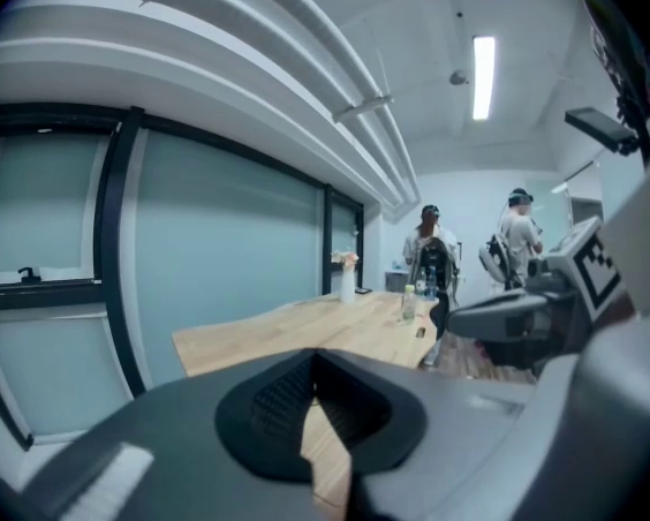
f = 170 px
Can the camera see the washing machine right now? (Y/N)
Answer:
N
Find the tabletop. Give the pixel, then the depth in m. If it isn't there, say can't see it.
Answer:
[286, 333], 0.6 metres
